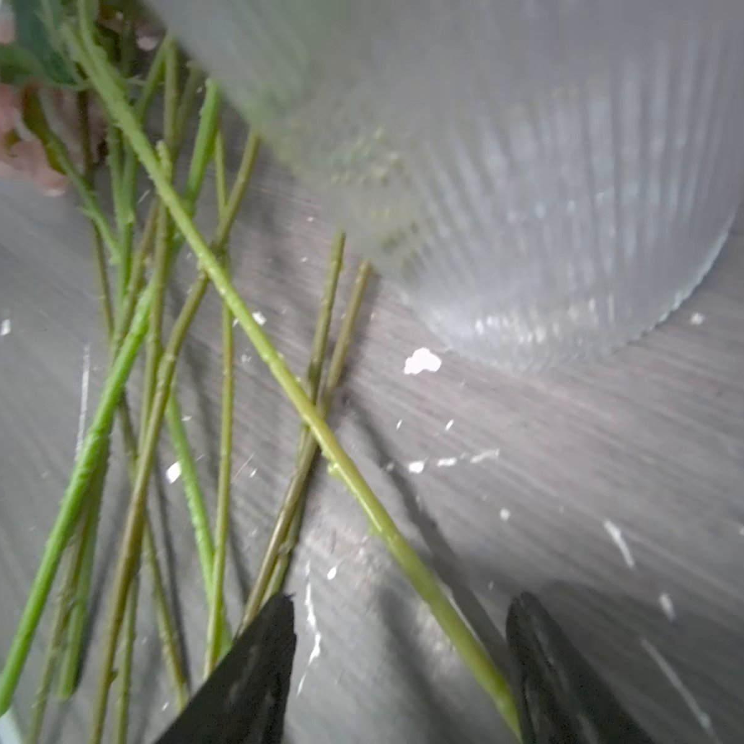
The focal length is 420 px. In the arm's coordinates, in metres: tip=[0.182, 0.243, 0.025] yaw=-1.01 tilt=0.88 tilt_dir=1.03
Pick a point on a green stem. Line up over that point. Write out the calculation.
Green stem: pixel (85, 53)
Spot straight below the gripper: (422, 606)
Offset right in the image ~ -0.130 m
Offset up in the image ~ 0.196 m
Image right, in the arm's axes = (cos(yaw), sin(yaw)) = (cos(-1.01), sin(-1.01)) = (0.532, -0.847)
Image up, in the arm's axes = (-sin(yaw), cos(yaw)) = (0.847, 0.532)
Move = offset right * image right + offset up * image up = -0.130 * (0.532, -0.847) + 0.196 * (0.847, 0.532) = (0.097, 0.214) m
Goal = tip + move = (0.182, 0.243) + (0.097, 0.214) = (0.279, 0.457) m
Distance to move = sqrt(0.097**2 + 0.214**2) = 0.235 m
Lined up before the move (within 0.02 m)? 0.235 >= 0.02, so no
